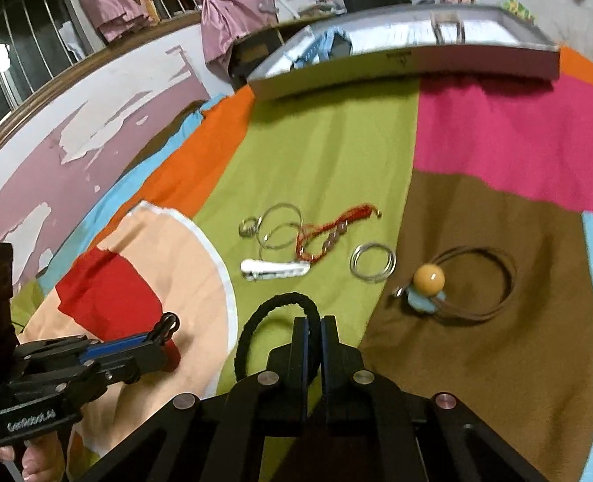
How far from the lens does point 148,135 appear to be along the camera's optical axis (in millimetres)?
928

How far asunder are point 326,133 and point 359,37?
211 mm

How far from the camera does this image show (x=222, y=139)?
335 millimetres

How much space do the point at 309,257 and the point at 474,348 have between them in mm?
126

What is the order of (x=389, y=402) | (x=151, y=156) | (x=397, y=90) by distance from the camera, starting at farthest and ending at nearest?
(x=151, y=156) → (x=397, y=90) → (x=389, y=402)

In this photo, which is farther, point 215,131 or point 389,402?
point 215,131

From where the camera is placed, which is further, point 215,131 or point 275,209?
point 215,131

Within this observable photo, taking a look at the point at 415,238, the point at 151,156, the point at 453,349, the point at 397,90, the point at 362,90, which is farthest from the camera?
the point at 151,156

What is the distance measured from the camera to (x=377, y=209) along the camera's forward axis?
19.3 centimetres

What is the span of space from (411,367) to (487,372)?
1.52 inches

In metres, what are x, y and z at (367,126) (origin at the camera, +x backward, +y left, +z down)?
(-0.220, -0.062, -0.104)

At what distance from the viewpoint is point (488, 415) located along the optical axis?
0.07 m

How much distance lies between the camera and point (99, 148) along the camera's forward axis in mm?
774

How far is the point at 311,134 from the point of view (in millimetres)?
252

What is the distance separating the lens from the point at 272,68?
1.032 feet

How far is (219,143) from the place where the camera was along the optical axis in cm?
33.5

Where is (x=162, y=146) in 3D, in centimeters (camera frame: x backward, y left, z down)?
(-91.7, 52.7, -37.5)

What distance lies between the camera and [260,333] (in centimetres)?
16.3

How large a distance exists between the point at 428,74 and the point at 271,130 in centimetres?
18.2

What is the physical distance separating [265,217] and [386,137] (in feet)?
0.42

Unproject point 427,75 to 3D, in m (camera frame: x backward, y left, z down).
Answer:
(-0.196, -0.120, -0.158)

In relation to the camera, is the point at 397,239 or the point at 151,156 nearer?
the point at 397,239

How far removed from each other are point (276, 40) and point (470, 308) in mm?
1214
